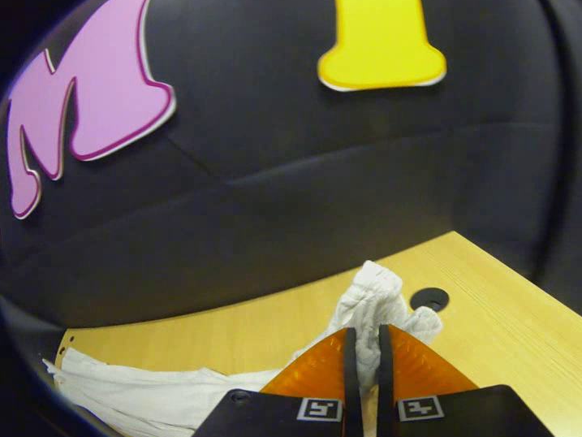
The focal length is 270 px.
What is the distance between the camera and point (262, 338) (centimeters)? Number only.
35.5
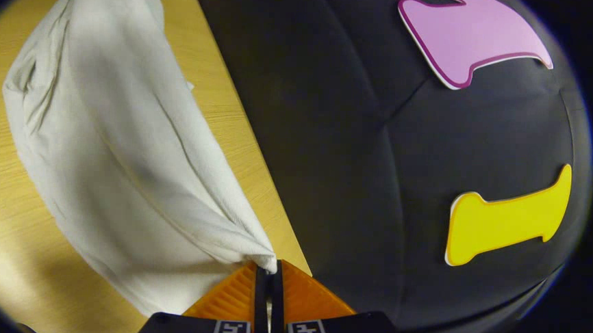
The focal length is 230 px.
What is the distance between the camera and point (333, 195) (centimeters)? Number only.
38.1
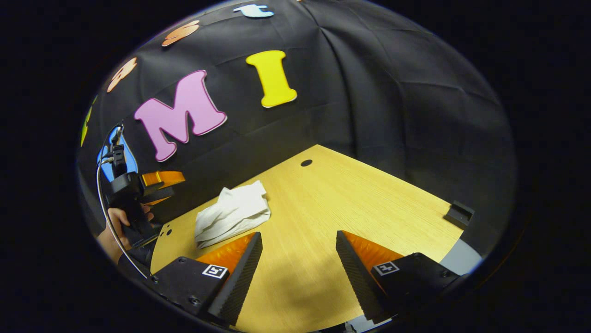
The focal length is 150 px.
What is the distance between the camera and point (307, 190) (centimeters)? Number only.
48.9
